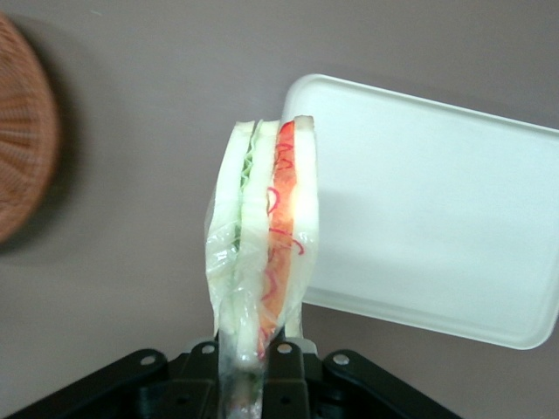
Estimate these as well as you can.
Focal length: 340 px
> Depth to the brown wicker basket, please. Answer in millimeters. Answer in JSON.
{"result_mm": 392}
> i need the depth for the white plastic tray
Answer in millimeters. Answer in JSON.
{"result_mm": 402}
